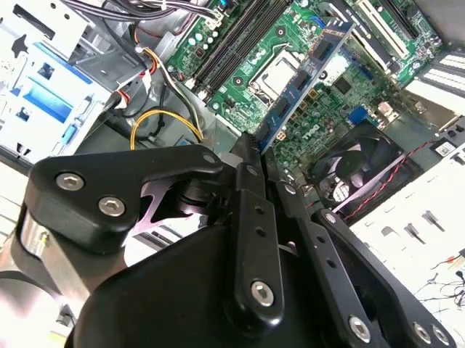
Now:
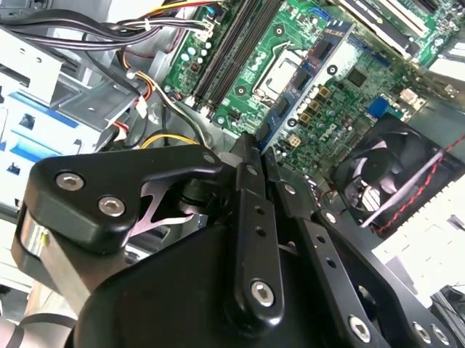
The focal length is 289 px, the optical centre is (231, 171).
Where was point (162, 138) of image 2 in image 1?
[158, 114]
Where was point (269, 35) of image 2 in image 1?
[271, 34]
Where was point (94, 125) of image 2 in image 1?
[106, 85]
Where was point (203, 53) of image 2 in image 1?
[209, 40]
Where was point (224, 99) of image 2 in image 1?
[222, 87]
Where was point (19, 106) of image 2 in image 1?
[40, 56]
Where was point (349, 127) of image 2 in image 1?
[330, 130]
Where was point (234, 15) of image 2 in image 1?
[242, 11]
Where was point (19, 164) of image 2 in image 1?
[29, 111]
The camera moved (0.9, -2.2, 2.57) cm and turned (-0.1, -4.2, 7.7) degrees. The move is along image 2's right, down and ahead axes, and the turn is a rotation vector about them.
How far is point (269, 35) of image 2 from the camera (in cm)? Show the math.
Match in image 1: (271, 34)
Lens distortion: small
With the camera's turn undone = (271, 34) rotated by (0.1, 4.2, -7.7) degrees = (274, 26)
Parallax in y = 26 - 35 = -9 px, too small to triangulate
Estimated depth ≈ 30.5 cm
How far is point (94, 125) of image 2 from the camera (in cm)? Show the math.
Match in image 1: (106, 85)
Lens distortion: small
With the camera's turn undone = (106, 85) rotated by (0.1, 4.2, -7.7) degrees = (120, 103)
Parallax in x = 120 - 94 = 26 px
Pixels from centre = 120 - 231 = -111 px
Depth = (focal length · move right - pixels from centre · move ahead) / parallax = (289 · 0.9 - (-111) · 2.57) / 26 = (260.1 - (-285.27)) / 26 = 545.37 / 26 = 21.0 cm
